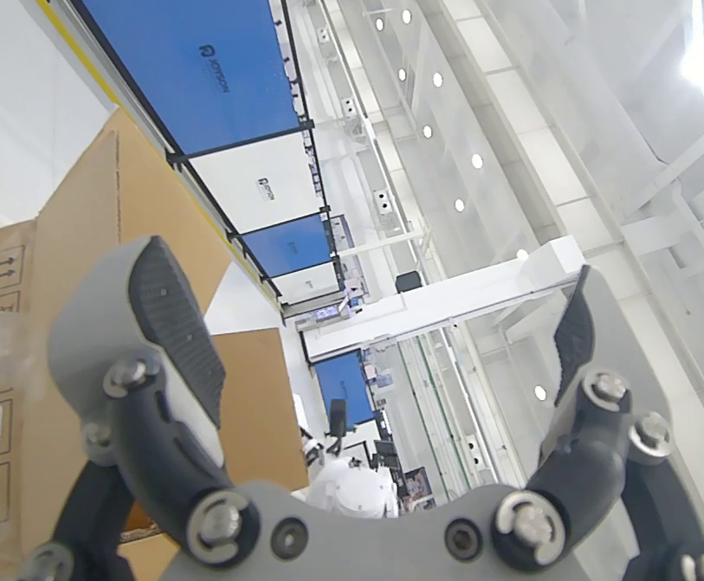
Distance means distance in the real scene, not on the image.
How far is the point at [388, 117] from the point at [281, 145]? Roughly is fine.
Around 5.0 m, point to point.

What distance separates the point at [13, 14] from the camera? Roughly is fine.
Looks like 1.6 m.

Now determine: the point at [191, 72] or the point at [388, 117], which is farther from the camera?
The point at [388, 117] is the more distant one.

The point at [351, 332] or the point at [403, 107]: which one is nearer the camera?
Going with the point at [351, 332].

What distance is the point at [281, 145] from the camera at? Roughly is fine.
Looks like 3.3 m.

